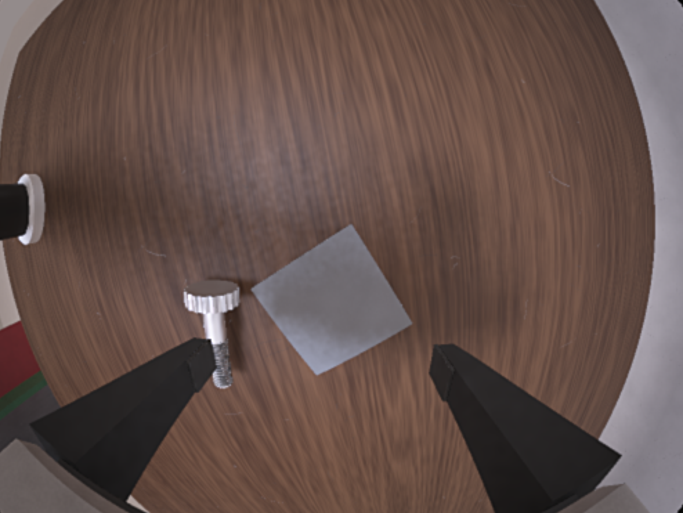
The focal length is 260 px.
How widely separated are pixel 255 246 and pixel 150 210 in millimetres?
98

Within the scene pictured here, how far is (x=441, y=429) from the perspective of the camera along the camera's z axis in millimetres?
205

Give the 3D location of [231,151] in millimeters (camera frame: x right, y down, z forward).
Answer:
(-76, -73, 162)

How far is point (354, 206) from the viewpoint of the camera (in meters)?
0.169

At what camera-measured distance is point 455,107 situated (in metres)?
0.154

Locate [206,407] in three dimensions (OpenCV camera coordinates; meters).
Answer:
(-0.130, 0.146, 0.203)

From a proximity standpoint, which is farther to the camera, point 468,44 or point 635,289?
point 635,289

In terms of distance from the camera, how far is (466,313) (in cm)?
18.2

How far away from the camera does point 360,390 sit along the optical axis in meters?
0.195

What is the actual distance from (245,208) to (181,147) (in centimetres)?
7.3

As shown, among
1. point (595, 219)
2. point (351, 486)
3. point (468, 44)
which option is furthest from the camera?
point (351, 486)

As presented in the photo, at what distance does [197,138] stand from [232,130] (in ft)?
0.098

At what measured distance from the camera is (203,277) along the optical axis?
0.587 feet

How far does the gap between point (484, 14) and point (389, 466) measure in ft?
1.461

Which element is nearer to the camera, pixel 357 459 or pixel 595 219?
pixel 595 219

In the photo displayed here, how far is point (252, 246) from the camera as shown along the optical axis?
0.174 m

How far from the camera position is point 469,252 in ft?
0.569
